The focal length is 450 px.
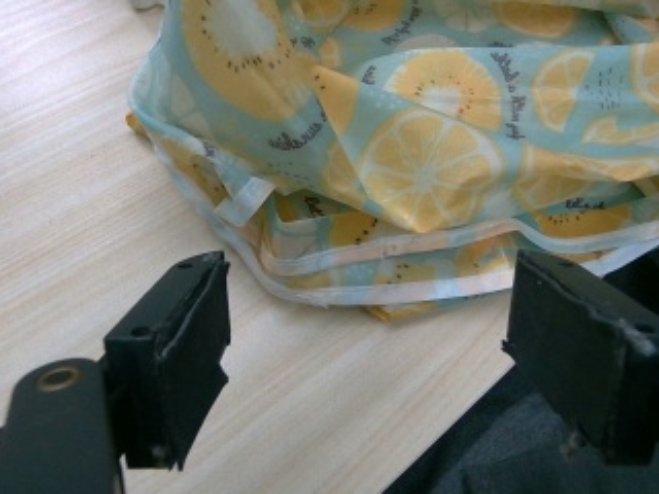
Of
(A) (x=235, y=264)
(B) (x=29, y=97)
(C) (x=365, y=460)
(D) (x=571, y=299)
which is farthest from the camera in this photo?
(B) (x=29, y=97)

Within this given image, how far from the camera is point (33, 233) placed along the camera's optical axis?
0.19 m

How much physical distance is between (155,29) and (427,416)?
23.2 cm

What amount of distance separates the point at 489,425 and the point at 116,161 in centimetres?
21.1

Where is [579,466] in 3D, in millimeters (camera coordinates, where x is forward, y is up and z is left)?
(195, -98, -111)

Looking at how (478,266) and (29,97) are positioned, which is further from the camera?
(29,97)

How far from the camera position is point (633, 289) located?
239 mm

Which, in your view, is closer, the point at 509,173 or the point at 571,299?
the point at 571,299

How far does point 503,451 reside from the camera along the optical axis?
205 millimetres

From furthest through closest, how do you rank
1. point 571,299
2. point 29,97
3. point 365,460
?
point 29,97 > point 365,460 > point 571,299

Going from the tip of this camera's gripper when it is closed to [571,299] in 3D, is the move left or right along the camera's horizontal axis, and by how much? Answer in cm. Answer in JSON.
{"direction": "right", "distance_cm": 3.2}

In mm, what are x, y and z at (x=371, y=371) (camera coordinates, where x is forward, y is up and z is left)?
(169, -47, -16)

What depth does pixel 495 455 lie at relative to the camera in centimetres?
20.5

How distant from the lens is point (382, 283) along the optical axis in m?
0.17

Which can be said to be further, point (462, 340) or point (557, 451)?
point (557, 451)

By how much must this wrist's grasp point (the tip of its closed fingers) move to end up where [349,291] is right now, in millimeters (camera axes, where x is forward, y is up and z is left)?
(55, -9, 4)

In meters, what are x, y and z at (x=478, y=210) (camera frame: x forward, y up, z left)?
(0.156, 0.013, -0.052)

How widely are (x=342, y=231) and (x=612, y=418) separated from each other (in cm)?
10.8

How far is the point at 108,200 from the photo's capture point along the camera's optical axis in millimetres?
194

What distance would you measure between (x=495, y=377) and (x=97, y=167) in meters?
0.19

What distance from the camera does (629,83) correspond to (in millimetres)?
174

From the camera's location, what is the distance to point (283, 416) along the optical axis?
161 mm

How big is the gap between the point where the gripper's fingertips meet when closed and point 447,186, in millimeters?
54

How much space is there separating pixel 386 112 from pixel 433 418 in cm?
11.1

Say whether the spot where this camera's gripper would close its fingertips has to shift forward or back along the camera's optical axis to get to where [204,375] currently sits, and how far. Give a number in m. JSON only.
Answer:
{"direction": "back", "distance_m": 0.028}

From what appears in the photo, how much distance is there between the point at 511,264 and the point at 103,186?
6.90 inches

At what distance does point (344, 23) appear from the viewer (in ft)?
0.78
